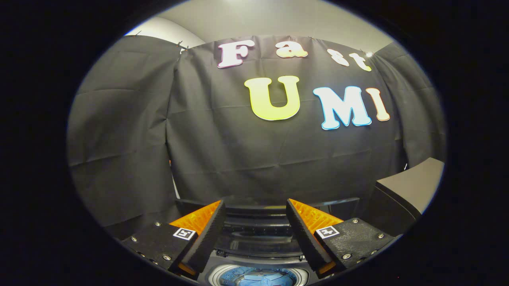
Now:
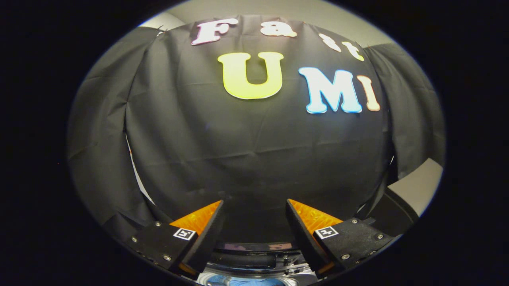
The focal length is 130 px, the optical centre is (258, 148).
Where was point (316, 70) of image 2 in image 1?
[328, 89]
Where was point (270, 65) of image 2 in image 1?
[289, 89]
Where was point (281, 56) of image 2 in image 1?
[297, 79]
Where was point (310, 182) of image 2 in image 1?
[327, 191]
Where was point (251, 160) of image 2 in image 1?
[276, 171]
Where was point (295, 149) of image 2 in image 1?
[313, 162]
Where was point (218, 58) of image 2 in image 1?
[245, 83]
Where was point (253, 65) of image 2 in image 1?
[274, 89]
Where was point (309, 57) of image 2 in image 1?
[320, 76]
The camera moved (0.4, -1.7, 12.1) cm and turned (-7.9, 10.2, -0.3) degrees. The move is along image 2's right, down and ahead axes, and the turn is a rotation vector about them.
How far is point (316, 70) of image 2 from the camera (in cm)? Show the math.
Same point in image 1: (328, 89)
Lens distortion: too large to triangulate
Depth by eye ≈ 55.0 cm
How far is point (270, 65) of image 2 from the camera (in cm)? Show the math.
Same point in image 1: (289, 89)
Lens distortion: too large to triangulate
Depth by eye ≈ 54.3 cm
